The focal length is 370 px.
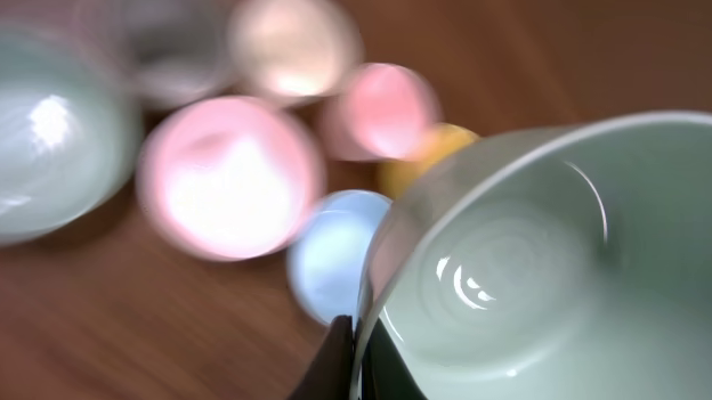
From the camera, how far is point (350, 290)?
358 millimetres

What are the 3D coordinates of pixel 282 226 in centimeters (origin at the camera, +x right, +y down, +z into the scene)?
(-6.2, 2.2, 31.3)

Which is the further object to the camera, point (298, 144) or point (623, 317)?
point (298, 144)

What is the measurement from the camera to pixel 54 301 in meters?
0.250

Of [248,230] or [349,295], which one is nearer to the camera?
[248,230]

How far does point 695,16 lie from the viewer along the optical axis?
573mm

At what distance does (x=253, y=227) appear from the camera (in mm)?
317

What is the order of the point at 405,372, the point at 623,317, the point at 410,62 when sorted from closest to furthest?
1. the point at 405,372
2. the point at 623,317
3. the point at 410,62

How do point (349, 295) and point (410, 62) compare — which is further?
point (410, 62)

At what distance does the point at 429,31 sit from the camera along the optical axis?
1.411 ft

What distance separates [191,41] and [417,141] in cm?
20.2

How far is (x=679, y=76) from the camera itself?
0.585 metres

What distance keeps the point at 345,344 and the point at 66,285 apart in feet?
0.872

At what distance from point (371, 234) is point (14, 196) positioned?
0.901 ft

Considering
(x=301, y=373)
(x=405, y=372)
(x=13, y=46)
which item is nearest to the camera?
(x=405, y=372)

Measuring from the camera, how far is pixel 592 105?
0.579 meters

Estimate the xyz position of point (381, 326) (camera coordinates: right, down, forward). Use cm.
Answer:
(0.6, 2.9, 8.5)

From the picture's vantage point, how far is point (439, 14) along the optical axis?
1.444 ft

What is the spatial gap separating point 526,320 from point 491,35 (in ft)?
1.505

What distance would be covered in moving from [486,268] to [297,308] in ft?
0.815

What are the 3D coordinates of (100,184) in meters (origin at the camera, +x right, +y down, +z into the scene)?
(-0.183, -0.011, 0.266)

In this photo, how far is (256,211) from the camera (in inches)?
12.55

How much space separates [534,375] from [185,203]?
0.870 ft
